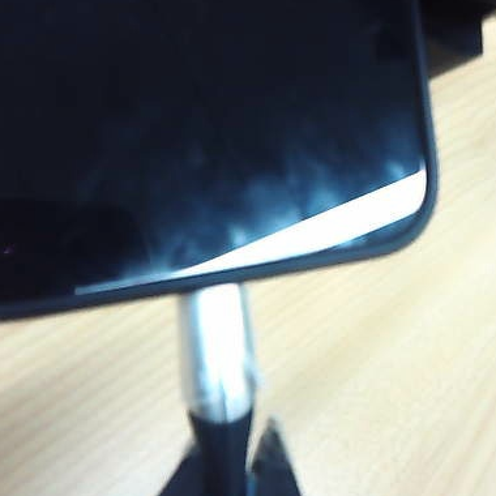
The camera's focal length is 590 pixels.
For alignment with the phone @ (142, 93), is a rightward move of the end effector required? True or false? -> False.
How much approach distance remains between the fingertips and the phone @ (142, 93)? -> 0.4 in.
